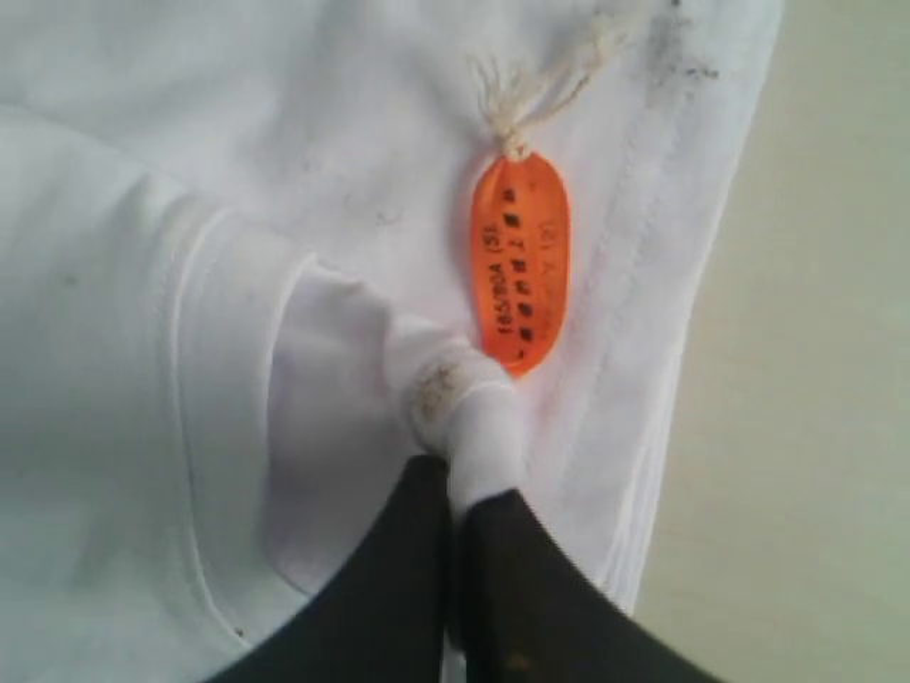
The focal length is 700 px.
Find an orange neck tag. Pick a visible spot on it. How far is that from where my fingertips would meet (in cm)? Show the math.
Where the fingertips would meet: pixel (449, 503), depth ≈ 12.0 cm
Orange neck tag: pixel (521, 265), depth ≈ 13.5 cm
Forward = object depth - fingertip depth = 13.5 - 12.0 = 1.5 cm
Right of the fingertips ≈ 1.4 cm
Down from the fingertips ≈ -4.2 cm
Straight-line distance = √(forward² + right² + down²) = √(1.5² + 1.4² + (-4.2)²) = 4.7 cm
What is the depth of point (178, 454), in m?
0.140
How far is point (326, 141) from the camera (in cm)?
13.9
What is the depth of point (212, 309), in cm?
13.7
